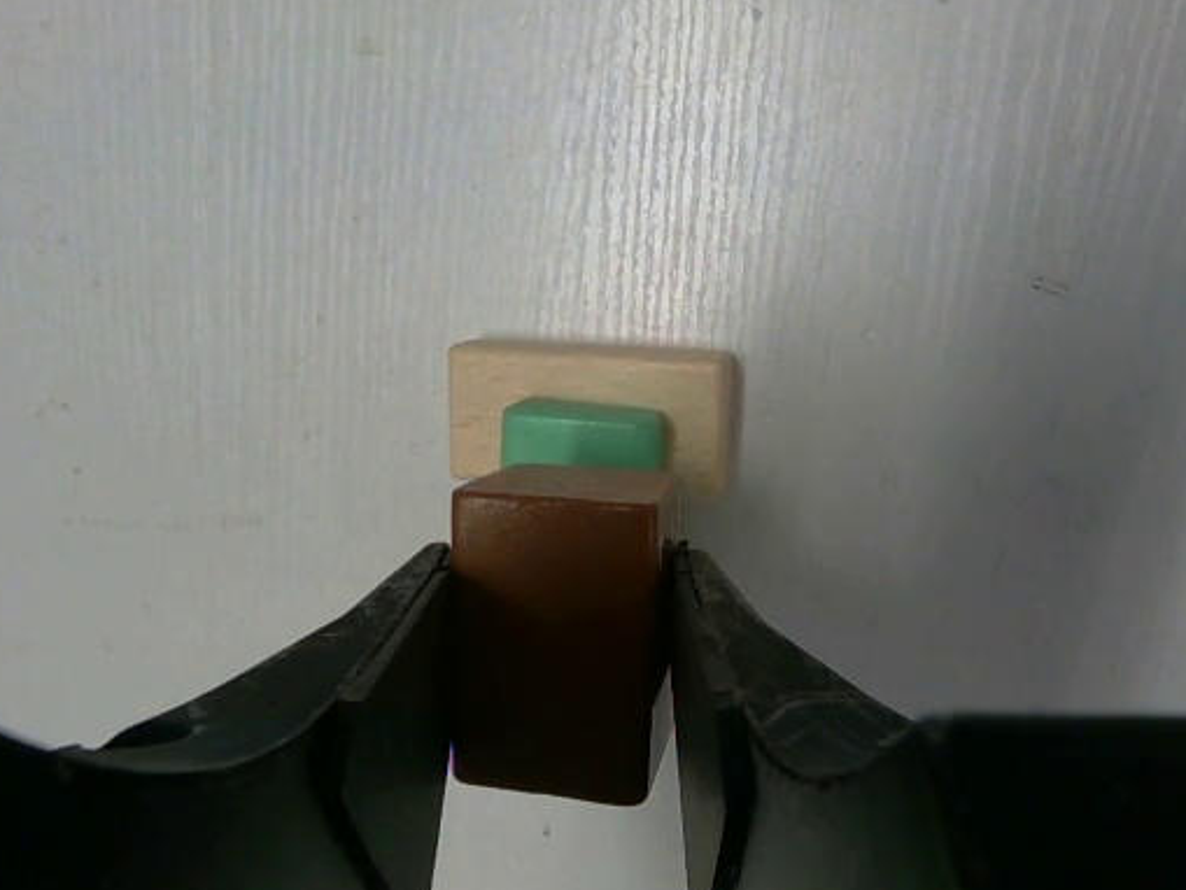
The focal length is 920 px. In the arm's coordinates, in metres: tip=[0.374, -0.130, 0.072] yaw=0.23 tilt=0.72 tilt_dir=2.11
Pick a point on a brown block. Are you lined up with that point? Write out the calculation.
Brown block: pixel (558, 546)
Spot straight below the gripper: (567, 570)
Error right in the picture ≈ 0.004 m
Error up in the picture ≈ 0.009 m
Picture right, in the arm's axes = (cos(yaw), sin(yaw)) = (cos(0.23), sin(0.23)) = (0.974, 0.228)
Picture up, in the arm's axes = (-sin(yaw), cos(yaw)) = (-0.228, 0.974)
Move = error right × picture right + error up × picture up = 0.004 × (0.974, 0.228) + 0.009 × (-0.228, 0.974) = (0.002, 0.010) m
Goal = tip + move = (0.374, -0.130) + (0.002, 0.010) = (0.376, -0.120) m
Length of the move = √(0.002² + 0.010²) = 0.010 m
Lined up (within 0.02 m)? 0.010 < 0.02, so yes
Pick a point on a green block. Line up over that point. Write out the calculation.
Green block: pixel (558, 434)
Spot straight below the gripper: (567, 570)
Error right in the picture ≈ -0.011 m
Error up in the picture ≈ 0.017 m
Picture right, in the arm's axes = (cos(yaw), sin(yaw)) = (cos(0.23), sin(0.23)) = (0.974, 0.228)
Picture up, in the arm's axes = (-sin(yaw), cos(yaw)) = (-0.228, 0.974)
Move = error right × picture right + error up × picture up = -0.011 × (0.974, 0.228) + 0.017 × (-0.228, 0.974) = (-0.015, 0.014) m
Goal = tip + move = (0.374, -0.130) + (-0.015, 0.014) = (0.359, -0.116) m
Length of the move = √((-0.015)² + 0.014²) = 0.021 m
Already lined up (within 0.02 m)? 0.021 ≥ 0.02, so no
